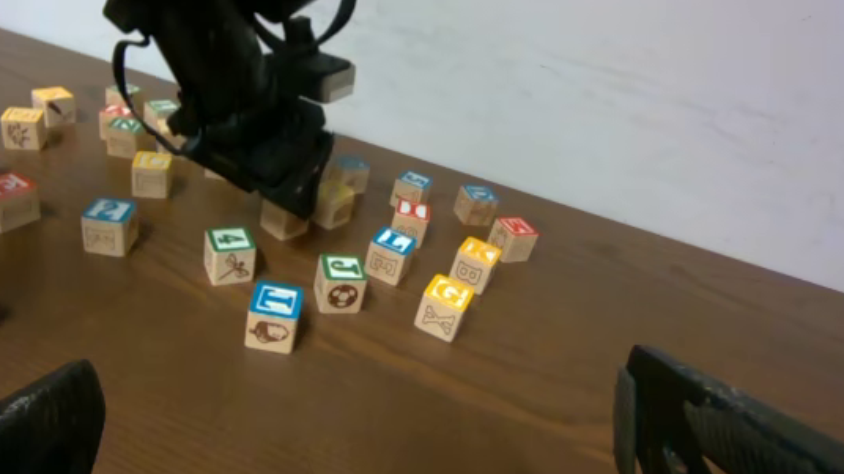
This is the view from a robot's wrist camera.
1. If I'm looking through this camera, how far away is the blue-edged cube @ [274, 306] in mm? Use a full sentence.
The camera's distance to the blue-edged cube @ [274, 306] comes out to 315 mm.
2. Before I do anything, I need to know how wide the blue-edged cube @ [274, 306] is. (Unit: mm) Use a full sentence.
The estimated width of the blue-edged cube @ [274, 306] is 30 mm.
